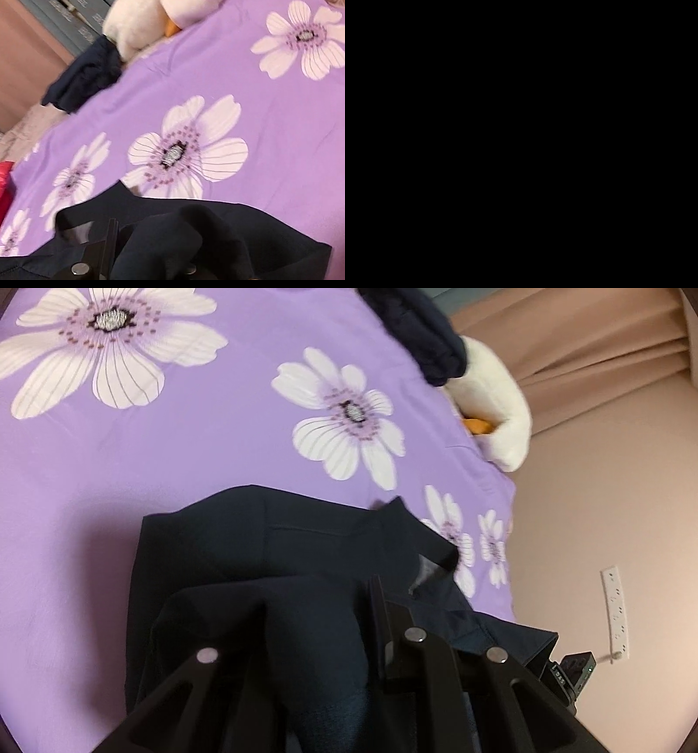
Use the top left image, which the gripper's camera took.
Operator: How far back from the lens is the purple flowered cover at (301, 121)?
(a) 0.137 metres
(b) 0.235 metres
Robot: (b)
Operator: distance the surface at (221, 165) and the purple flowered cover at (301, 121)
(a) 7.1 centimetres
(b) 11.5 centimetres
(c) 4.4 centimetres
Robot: (b)
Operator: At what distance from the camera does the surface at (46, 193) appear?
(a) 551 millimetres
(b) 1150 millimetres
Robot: (a)
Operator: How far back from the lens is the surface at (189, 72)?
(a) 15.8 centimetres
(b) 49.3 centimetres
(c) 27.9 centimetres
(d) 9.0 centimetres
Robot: (b)
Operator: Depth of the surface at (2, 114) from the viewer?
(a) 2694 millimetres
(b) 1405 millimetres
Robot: (b)
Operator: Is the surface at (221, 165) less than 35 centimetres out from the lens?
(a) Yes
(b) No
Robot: (a)
